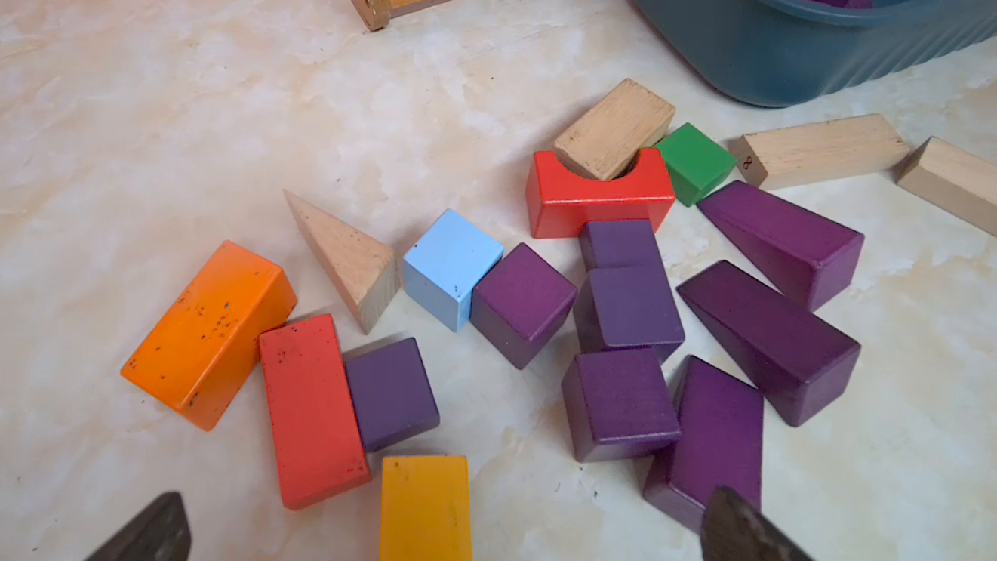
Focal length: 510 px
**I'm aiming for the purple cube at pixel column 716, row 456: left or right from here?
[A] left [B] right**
[B]

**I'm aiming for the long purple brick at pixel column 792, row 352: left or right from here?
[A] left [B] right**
[B]

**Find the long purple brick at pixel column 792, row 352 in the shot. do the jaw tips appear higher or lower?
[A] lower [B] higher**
[A]

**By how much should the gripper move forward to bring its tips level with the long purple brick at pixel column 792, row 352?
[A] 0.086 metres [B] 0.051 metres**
[A]

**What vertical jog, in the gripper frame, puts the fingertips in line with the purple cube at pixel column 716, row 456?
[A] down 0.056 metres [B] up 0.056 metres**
[A]

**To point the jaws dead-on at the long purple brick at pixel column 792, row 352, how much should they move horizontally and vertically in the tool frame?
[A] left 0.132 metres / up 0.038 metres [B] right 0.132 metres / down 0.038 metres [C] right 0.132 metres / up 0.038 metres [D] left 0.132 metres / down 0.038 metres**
[B]

